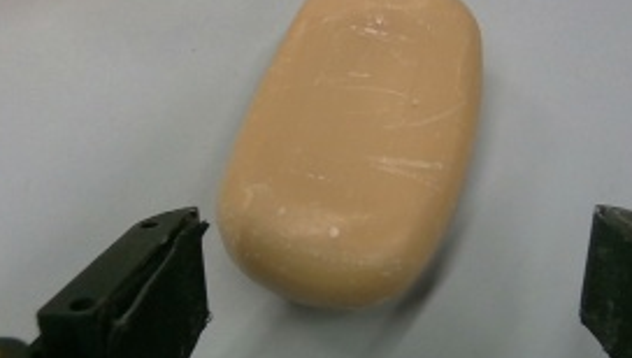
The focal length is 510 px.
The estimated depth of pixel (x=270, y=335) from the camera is 13 centimetres.
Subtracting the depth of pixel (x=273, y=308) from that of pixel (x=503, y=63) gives 2 centimetres.
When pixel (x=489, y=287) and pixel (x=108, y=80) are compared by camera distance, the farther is pixel (x=108, y=80).
